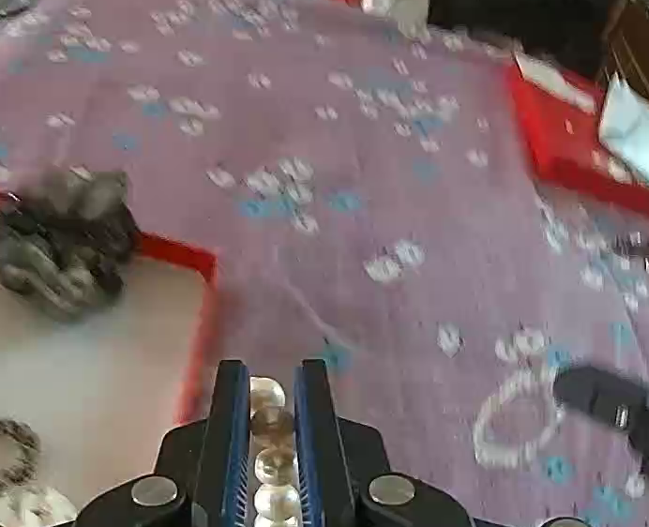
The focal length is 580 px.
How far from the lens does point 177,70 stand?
548mm

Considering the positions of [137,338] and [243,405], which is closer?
[243,405]

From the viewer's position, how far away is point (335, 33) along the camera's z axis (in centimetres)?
69.1

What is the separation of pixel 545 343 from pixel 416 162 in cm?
21.5

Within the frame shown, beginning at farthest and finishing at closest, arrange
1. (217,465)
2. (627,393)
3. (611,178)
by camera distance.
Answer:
(611,178), (627,393), (217,465)

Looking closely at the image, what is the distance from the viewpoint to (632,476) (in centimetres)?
36.9

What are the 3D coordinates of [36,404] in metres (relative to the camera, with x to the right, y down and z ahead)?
(-0.158, 0.081, 0.286)

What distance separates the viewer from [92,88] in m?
0.494

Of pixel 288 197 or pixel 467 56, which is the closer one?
pixel 288 197

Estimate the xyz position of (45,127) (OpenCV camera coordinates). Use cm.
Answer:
(-23.8, -11.5, 44.3)

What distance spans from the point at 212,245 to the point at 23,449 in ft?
0.661

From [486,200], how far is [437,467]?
0.285m

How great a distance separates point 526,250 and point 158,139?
341mm

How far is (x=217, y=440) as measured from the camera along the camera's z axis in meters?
0.093

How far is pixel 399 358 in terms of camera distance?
0.389 meters

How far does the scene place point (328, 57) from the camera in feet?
2.107

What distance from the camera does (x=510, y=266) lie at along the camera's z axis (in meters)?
0.483
